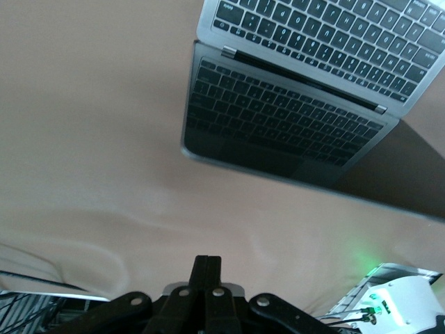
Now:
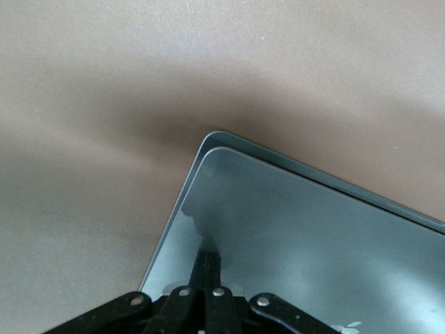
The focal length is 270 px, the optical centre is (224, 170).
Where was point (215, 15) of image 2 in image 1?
out of view
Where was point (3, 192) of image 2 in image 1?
out of view
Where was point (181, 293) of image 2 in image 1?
on the gripper
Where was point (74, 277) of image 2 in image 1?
out of view
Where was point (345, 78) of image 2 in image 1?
out of view
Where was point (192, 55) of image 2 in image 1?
out of view
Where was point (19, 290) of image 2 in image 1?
out of view
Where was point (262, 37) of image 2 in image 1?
out of view
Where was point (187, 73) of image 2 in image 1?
out of view
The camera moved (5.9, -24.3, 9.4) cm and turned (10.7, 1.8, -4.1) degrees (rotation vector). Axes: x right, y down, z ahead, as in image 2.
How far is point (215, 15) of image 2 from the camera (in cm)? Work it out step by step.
In image 1: out of view, so can't triangulate
Depth by eye: about 12.6 cm
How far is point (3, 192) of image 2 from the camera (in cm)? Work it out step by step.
In image 1: out of view, so can't triangulate
Depth by eye: about 15.3 cm
